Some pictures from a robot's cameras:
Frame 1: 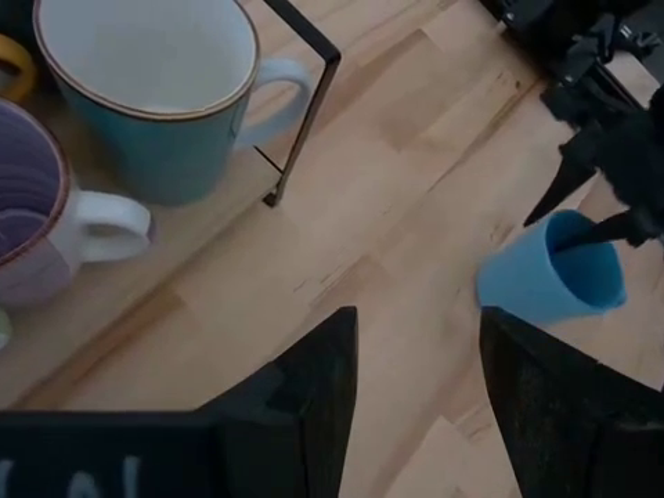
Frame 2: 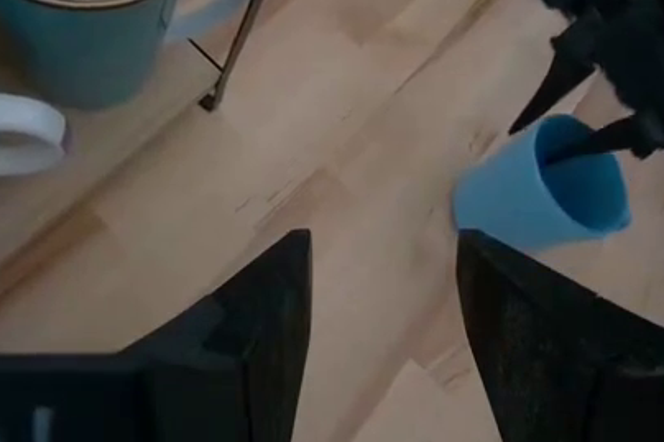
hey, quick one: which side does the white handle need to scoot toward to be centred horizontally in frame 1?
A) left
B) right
B
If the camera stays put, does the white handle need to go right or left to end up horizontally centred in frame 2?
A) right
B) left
A
